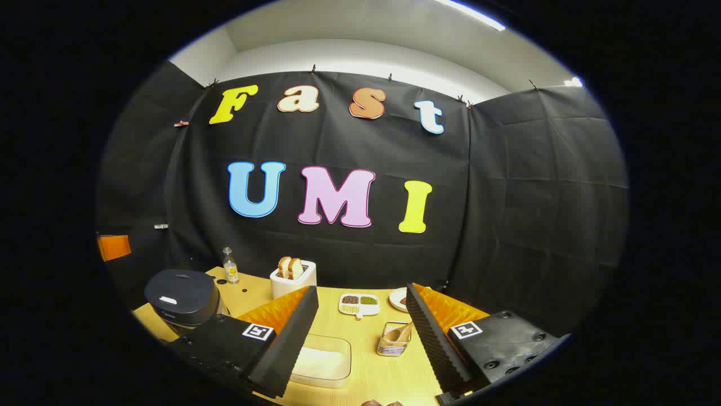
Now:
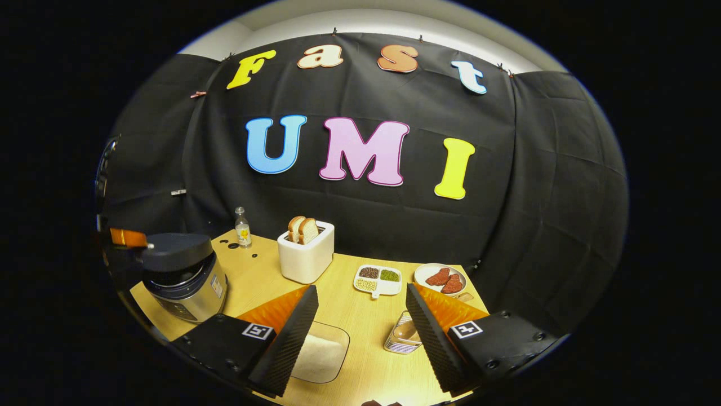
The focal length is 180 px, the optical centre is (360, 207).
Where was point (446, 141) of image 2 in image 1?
[406, 184]
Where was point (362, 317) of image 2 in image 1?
[351, 333]
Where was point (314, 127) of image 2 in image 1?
[292, 175]
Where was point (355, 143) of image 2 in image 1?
[329, 191]
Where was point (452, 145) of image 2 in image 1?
[412, 187]
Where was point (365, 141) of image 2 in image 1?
[337, 188]
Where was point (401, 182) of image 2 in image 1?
[370, 224]
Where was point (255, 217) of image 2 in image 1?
[239, 257]
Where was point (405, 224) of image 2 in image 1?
[375, 258]
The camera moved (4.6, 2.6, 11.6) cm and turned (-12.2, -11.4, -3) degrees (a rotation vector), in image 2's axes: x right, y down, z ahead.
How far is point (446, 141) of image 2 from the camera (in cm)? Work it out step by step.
In image 1: (406, 184)
Lens distortion: too large to triangulate
Depth by eye ≈ 69.1 cm
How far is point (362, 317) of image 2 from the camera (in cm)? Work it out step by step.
In image 1: (351, 333)
Lens distortion: too large to triangulate
Depth by eye ≈ 39.3 cm
